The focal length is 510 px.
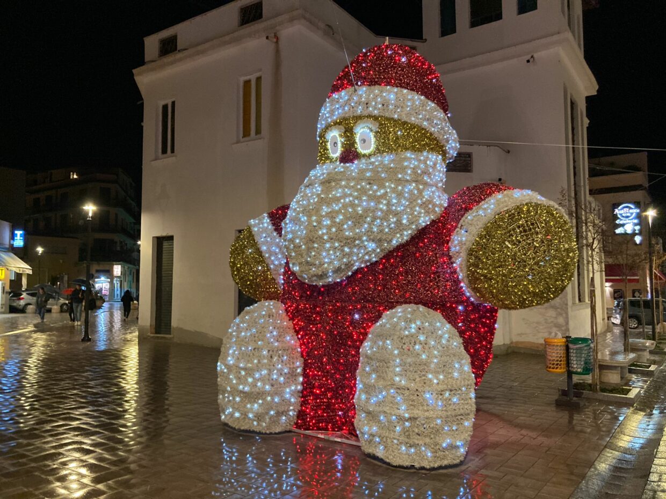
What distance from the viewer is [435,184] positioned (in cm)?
450

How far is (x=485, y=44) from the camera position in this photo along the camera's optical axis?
13.2 metres

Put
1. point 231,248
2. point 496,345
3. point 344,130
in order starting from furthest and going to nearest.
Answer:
point 496,345 > point 231,248 > point 344,130

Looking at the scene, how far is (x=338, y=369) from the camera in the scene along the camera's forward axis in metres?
4.71

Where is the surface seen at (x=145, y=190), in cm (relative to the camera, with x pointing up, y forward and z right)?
(168, 1442, -532)

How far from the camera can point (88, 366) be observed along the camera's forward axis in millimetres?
9797

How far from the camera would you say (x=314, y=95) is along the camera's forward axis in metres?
12.1

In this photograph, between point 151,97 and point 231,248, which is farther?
point 151,97

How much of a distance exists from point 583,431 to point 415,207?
3.42 metres

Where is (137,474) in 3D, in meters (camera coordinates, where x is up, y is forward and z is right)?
(-1.83, 4.14, -1.59)

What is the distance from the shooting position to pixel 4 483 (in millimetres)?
3936

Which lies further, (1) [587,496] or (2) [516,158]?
(2) [516,158]

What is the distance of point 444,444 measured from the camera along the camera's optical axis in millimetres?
3984

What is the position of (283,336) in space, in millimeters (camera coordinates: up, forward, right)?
(-831, 4875, -476)

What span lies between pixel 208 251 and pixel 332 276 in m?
9.20

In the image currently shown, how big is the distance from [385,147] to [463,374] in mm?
2043

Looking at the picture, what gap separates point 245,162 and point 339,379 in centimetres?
859

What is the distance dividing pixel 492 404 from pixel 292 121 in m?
7.66

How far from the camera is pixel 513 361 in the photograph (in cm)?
1049

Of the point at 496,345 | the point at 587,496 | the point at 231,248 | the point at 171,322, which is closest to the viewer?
the point at 587,496

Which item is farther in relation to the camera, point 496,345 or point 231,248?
point 496,345

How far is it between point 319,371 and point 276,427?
73 cm

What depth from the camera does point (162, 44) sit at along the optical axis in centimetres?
1465
